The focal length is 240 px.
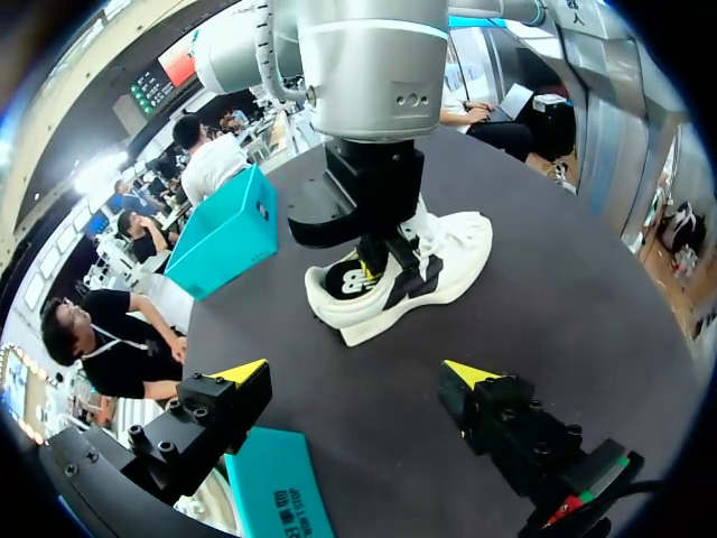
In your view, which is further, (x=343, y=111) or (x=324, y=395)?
(x=324, y=395)

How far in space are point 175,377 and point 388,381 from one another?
1121mm

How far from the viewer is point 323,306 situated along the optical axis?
11.09 inches

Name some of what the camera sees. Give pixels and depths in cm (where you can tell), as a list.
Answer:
- shoe (454, 252): 29.2 cm
- teal box (281, 498)

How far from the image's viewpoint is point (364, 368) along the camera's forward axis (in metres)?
0.309

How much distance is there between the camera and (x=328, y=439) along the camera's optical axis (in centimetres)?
26.0

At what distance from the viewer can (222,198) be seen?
2.421 feet

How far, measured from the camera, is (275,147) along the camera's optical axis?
259.4 centimetres

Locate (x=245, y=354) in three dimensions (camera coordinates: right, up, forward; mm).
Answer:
(-210, -153, 400)

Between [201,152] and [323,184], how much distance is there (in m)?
1.418

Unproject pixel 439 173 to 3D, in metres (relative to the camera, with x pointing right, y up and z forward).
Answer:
(0.202, 0.244, 0.509)

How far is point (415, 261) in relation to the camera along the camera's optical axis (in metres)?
0.200

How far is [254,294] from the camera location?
0.494 meters

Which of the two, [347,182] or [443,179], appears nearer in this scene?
[347,182]

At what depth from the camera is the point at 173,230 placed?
165.7 cm

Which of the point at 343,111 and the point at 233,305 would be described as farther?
the point at 233,305

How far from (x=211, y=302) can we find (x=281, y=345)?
312mm

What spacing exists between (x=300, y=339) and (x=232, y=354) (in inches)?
6.61
